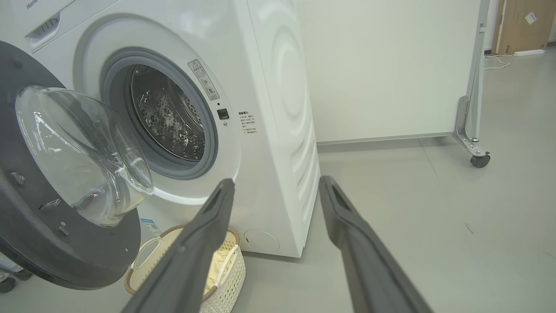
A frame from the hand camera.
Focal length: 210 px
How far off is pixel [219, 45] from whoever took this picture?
35.9cm
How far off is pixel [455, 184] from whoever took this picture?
75.7cm
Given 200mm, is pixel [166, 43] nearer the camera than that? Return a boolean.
False
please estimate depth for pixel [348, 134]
106.9cm
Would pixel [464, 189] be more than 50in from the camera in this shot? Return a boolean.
False
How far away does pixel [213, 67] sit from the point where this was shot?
38.2cm
